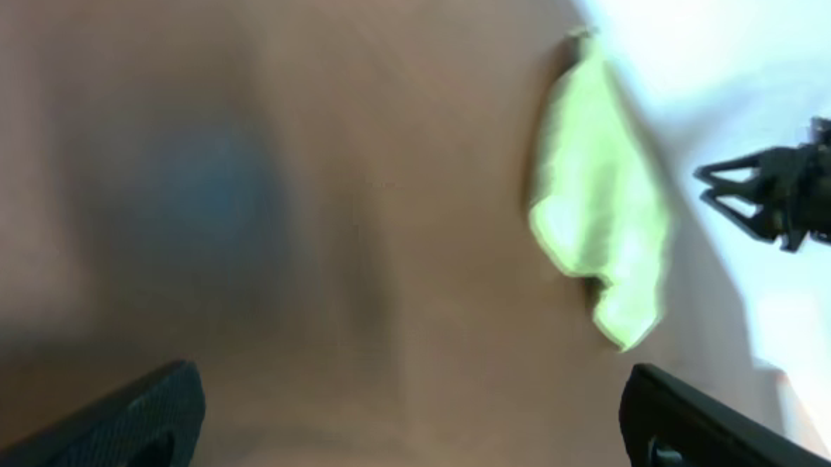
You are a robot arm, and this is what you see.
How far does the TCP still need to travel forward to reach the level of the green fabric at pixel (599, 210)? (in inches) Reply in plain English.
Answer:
Looking down the gripper's axis, the fingertips are behind the green fabric at pixel (599, 210) by 12.7 in.
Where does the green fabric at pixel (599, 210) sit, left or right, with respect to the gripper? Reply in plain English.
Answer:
To line up with the green fabric at pixel (599, 210), the gripper must shift right.
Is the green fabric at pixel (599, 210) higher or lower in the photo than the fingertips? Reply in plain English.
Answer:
The green fabric at pixel (599, 210) is higher in the photo.
